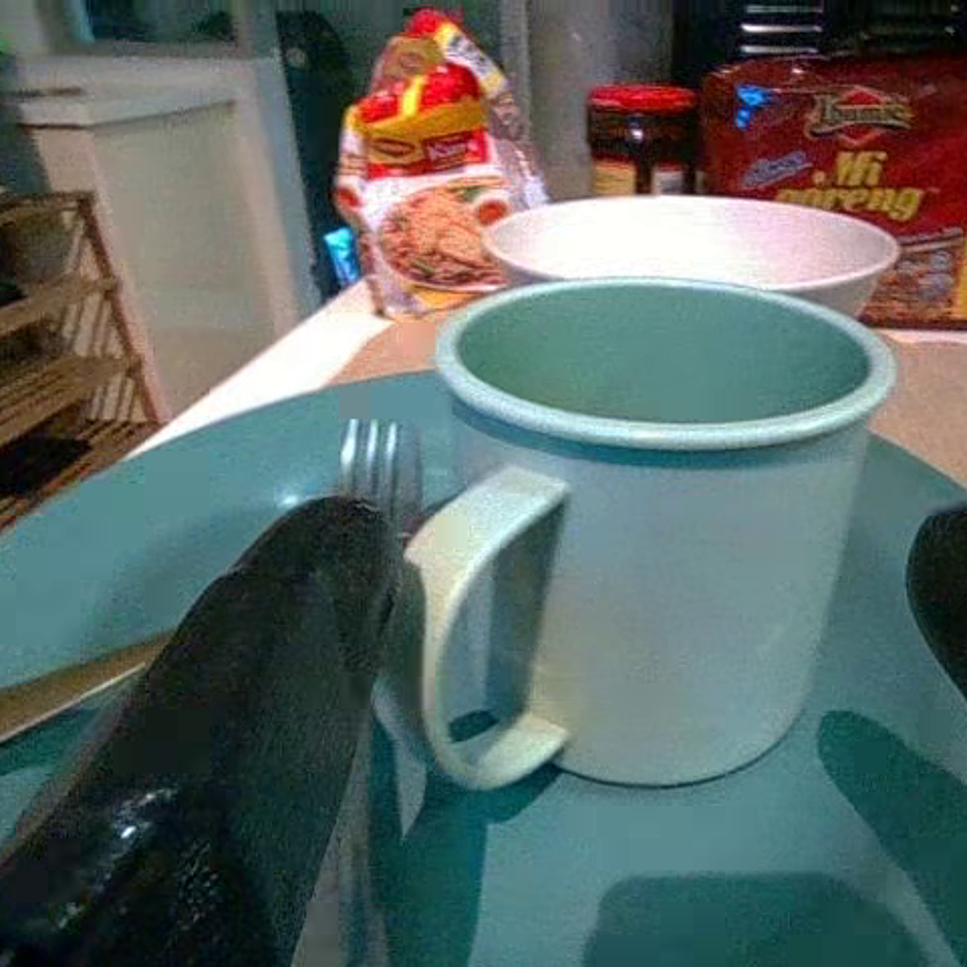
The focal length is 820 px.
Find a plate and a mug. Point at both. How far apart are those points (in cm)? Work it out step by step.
Plate: at (871, 845), depth ≈ 13.3 cm
Mug: at (661, 434), depth ≈ 11.6 cm
Difference across the image ≈ 7.5 cm
Depth difference = 13.3 - 11.6 = 1.7 cm
Distance = √(difference across the image² + depth difference²) = √(7.5² + 1.7²) = 7.7 cm
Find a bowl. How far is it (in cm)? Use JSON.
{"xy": [808, 252], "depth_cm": 34.2}
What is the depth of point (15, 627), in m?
0.173
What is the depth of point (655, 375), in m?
0.188
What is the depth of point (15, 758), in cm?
14.6
